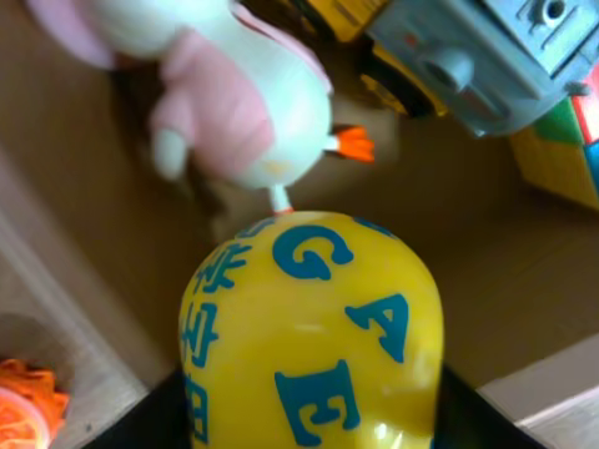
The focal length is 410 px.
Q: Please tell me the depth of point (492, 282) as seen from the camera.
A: 13.9 centimetres.
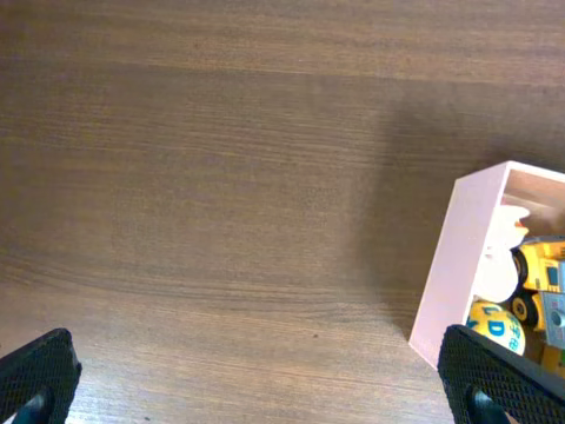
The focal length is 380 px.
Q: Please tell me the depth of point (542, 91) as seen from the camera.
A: 43.0 centimetres.
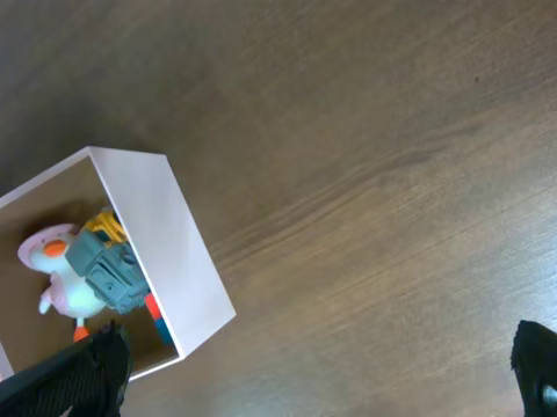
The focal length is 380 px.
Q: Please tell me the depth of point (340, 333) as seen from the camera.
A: 36.7 centimetres.
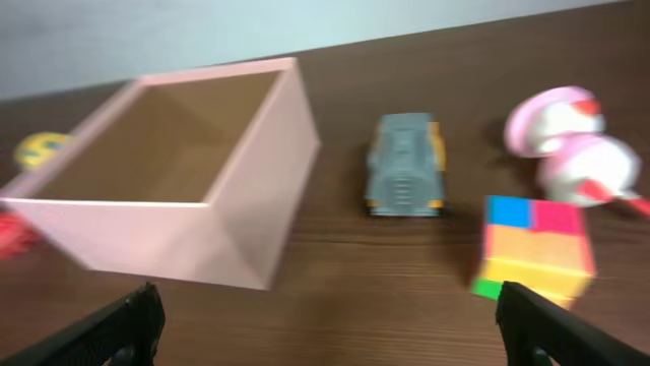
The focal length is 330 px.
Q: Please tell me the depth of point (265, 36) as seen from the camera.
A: 58.6 centimetres.
